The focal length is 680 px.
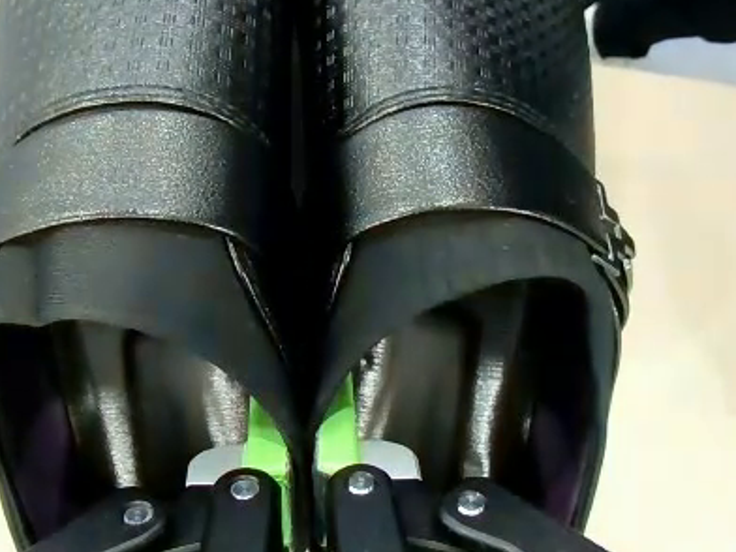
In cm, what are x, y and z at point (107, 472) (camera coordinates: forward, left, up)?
(14.3, 5.8, -4.6)

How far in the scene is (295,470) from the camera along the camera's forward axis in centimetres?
12.5

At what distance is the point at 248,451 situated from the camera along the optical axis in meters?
0.123

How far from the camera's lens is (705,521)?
0.352m

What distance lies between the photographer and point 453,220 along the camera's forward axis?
0.414 feet

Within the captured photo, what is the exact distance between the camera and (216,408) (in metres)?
0.143

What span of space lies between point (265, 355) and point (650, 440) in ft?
0.972

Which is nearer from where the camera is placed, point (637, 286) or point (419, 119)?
point (419, 119)

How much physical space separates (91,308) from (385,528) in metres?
0.061

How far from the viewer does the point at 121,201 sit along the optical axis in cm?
11.7

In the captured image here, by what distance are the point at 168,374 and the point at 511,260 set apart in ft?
0.249

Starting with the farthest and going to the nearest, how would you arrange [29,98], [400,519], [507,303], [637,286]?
[637,286] > [507,303] > [29,98] > [400,519]

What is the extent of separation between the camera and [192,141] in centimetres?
12.6

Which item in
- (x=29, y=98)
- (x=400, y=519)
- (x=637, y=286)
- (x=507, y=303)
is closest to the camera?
(x=400, y=519)

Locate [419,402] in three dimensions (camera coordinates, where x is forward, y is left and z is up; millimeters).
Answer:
(150, -12, -28)

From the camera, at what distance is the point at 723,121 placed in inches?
14.57

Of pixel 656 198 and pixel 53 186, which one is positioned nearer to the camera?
pixel 53 186

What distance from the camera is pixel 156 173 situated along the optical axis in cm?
12.1

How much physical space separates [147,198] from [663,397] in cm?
32.1

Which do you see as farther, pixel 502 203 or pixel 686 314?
pixel 686 314

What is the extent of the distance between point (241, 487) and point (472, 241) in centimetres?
6.0

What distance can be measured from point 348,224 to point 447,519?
0.196ft

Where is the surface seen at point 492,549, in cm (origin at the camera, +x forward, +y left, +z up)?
(10.2, -2.0, -4.4)
